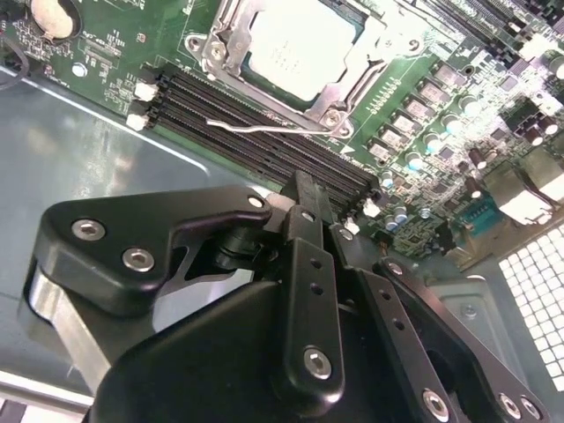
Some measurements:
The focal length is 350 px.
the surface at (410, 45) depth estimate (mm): 169
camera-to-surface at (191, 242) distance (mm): 92
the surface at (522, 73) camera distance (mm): 174
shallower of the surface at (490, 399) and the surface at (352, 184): surface at (490, 399)
